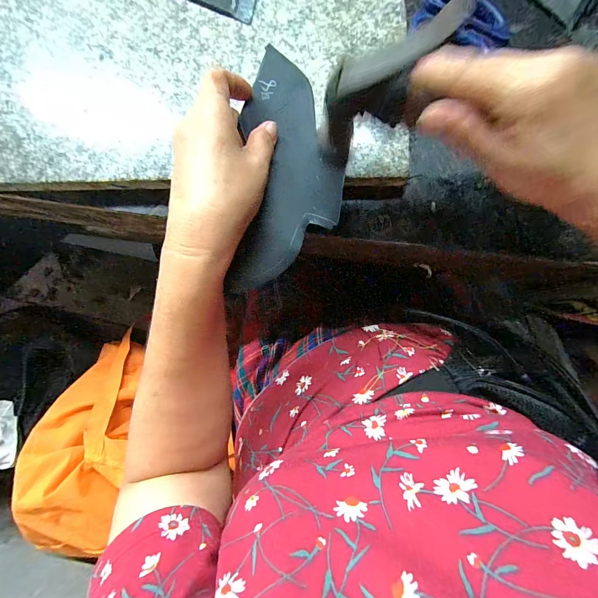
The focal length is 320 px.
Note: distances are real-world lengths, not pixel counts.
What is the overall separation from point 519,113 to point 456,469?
20.8cm

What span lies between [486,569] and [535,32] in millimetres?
408

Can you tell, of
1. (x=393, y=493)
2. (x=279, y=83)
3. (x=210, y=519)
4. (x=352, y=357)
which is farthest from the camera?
(x=352, y=357)

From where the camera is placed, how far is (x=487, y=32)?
0.269 m

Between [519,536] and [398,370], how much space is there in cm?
14.8

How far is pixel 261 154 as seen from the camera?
216 mm

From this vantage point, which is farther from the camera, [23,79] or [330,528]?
[23,79]

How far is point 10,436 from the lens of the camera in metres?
0.481

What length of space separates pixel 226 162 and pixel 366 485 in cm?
22.2

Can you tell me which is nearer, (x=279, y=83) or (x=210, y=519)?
(x=210, y=519)

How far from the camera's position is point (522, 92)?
0.536ft

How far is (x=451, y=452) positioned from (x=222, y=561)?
6.23 inches

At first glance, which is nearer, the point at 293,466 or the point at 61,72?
the point at 293,466

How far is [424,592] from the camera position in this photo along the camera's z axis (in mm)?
147

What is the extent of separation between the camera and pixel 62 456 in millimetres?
388

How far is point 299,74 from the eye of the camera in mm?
262

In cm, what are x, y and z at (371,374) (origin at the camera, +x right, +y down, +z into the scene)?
(6.8, 7.2, 29.8)

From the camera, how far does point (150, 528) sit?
0.205m

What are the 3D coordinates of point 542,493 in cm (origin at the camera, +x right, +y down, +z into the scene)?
(13.2, 10.5, 17.1)

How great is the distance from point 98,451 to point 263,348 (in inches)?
9.21

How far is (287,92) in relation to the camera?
0.261m

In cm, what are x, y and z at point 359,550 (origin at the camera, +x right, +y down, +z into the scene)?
(3.3, 13.8, 17.3)

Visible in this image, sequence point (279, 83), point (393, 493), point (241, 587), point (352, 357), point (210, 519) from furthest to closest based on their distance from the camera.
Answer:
1. point (352, 357)
2. point (279, 83)
3. point (210, 519)
4. point (393, 493)
5. point (241, 587)
